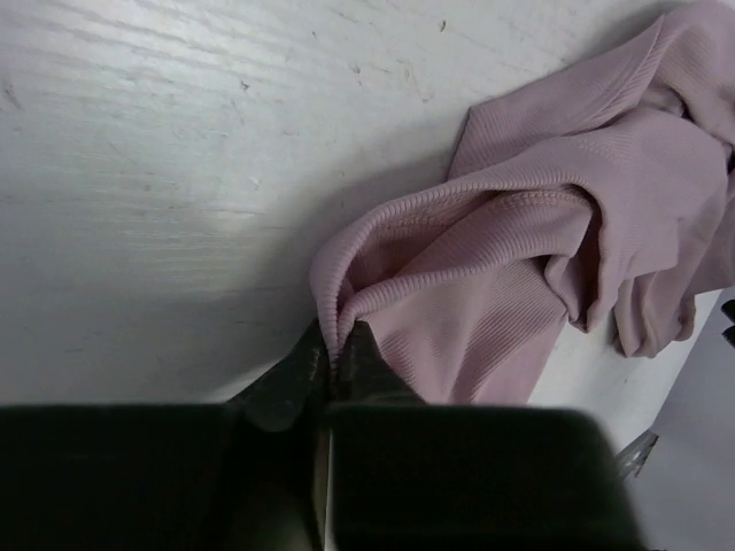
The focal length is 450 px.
Question: Find the difference in distance from the camera, the spot at (407, 152) versus the spot at (136, 124). In cm, please. Reply in plain English.
Answer: I'd say 5.2 centimetres.

Question: Find the difference in distance from the camera, the spot at (696, 79) versus the spot at (474, 295). In cm, please. Reply in plain English.
Answer: I'd say 3.5 centimetres.

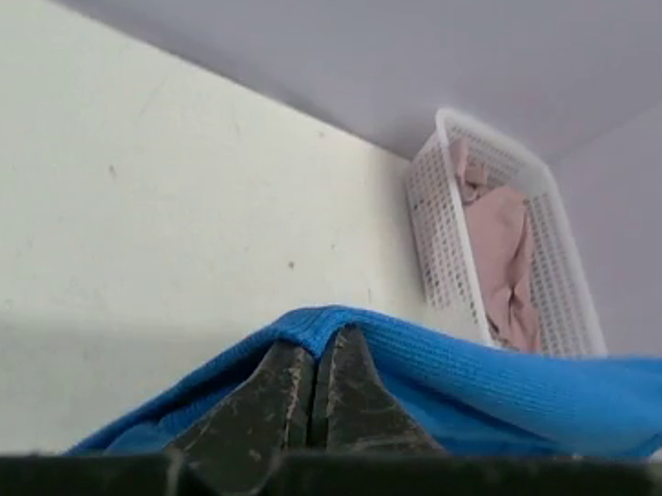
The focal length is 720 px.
Question: Find the difference in distance from the camera, the spot at (50, 403) versus the spot at (227, 431). In cm, please. Reply in plain English.
Answer: I'd say 44.0 centimetres.

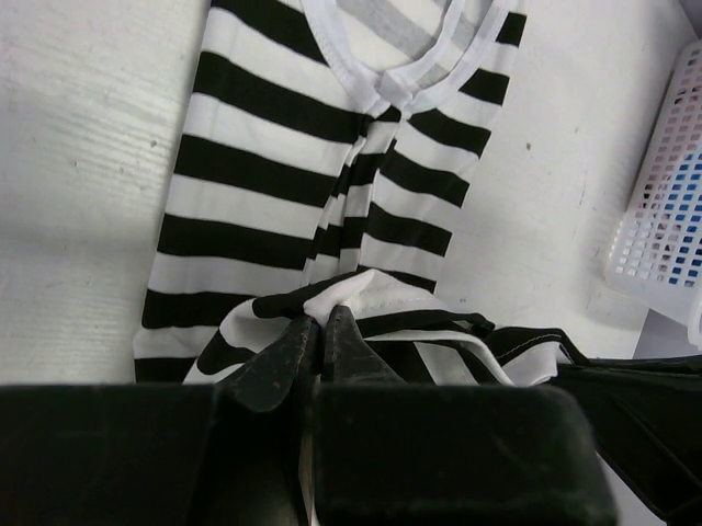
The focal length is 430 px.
Question: Find the difference in distance from the camera, the spot at (320, 259) versus the spot at (191, 59). In cm, please. Reply in plain English.
Answer: I'd say 6.6 centimetres.

